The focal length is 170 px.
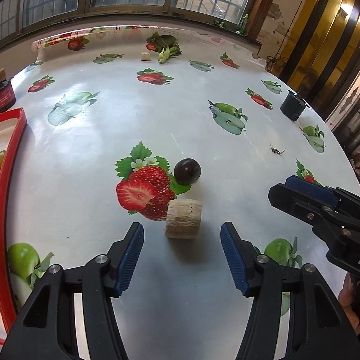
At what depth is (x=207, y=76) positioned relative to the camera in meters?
0.369

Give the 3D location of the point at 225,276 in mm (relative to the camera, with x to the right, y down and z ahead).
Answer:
(41, 89, 135)

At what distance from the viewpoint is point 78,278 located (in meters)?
0.063

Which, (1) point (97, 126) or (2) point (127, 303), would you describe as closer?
(2) point (127, 303)

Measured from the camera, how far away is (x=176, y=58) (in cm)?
41.4

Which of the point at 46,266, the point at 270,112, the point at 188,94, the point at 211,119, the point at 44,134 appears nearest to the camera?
the point at 46,266

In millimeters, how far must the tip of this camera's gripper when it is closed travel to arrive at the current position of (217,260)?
52

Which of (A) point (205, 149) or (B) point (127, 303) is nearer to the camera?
(B) point (127, 303)

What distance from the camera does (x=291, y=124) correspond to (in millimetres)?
346

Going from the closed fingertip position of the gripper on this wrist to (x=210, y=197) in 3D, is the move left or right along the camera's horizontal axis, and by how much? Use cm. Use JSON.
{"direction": "right", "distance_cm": 3.1}

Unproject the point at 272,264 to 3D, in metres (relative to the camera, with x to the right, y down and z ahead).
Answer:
(0.046, 0.042, 0.068)

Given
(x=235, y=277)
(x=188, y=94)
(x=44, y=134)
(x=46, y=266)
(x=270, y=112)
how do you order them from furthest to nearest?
1. (x=270, y=112)
2. (x=188, y=94)
3. (x=44, y=134)
4. (x=46, y=266)
5. (x=235, y=277)

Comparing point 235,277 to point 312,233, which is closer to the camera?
point 235,277

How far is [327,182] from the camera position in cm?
25.8

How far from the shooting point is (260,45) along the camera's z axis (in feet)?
3.121

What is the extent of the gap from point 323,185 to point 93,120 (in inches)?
16.38

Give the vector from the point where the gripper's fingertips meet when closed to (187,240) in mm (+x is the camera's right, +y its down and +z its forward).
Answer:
(6, 18, 18)

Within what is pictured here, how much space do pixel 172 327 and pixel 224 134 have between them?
0.249 metres

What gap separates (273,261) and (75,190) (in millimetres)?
175

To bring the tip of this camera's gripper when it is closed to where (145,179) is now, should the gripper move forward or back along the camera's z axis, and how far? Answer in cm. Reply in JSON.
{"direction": "forward", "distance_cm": 4.4}

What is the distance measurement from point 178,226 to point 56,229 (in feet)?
0.374

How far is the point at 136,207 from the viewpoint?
15.5 cm

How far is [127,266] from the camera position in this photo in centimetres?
7.9

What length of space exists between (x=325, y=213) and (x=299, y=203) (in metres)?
0.023

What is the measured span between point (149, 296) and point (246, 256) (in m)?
0.089

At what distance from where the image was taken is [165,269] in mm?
130

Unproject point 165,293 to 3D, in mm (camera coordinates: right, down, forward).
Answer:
(-12, 94, 118)
